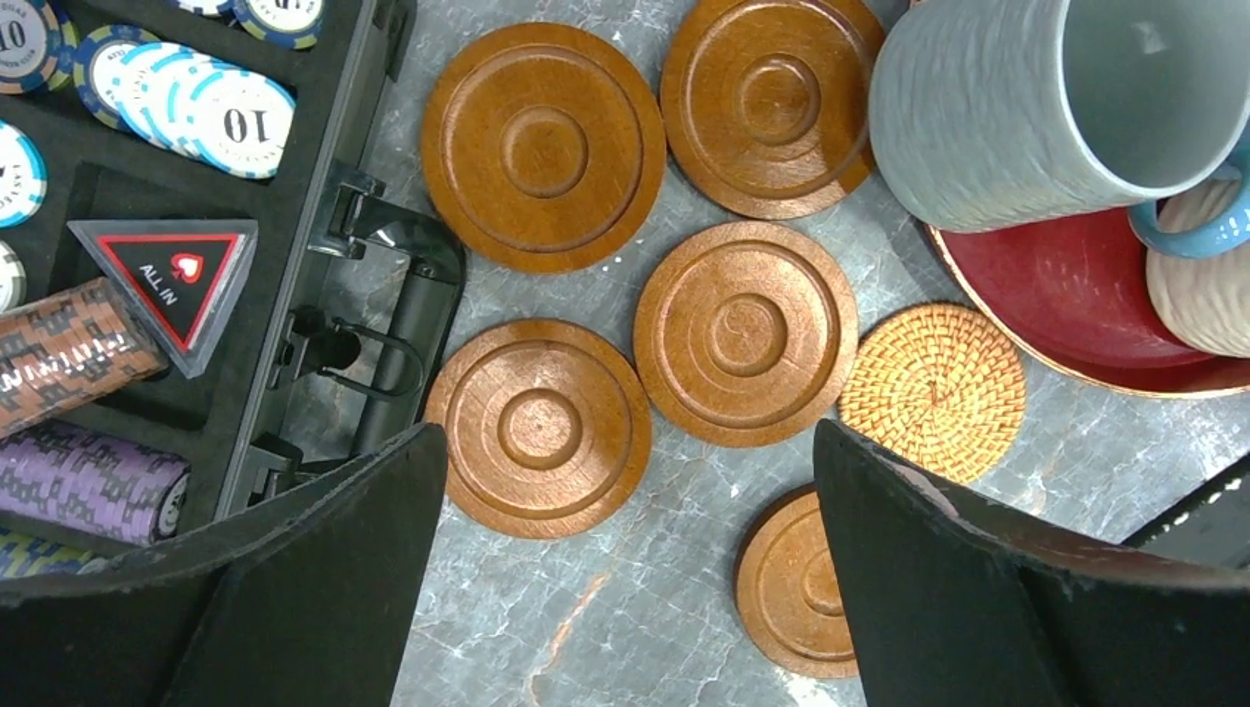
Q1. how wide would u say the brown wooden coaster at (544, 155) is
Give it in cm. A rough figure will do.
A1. ~11 centimeters

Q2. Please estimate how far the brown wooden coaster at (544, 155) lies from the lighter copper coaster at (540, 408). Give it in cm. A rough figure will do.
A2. ~12 centimeters

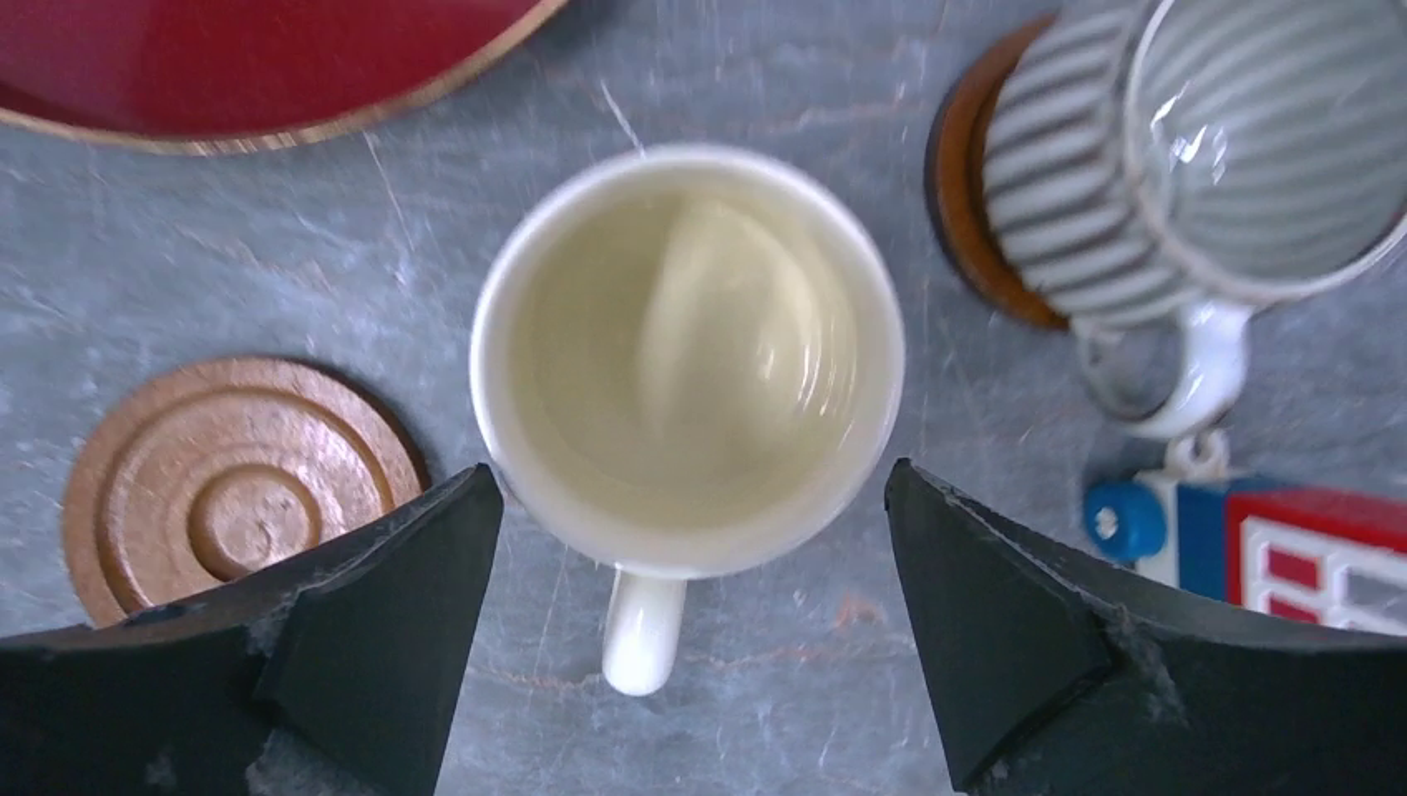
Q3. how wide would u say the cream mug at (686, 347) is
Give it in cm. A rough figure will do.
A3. ~9 centimeters

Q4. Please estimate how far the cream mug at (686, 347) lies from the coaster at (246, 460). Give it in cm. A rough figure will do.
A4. ~14 centimeters

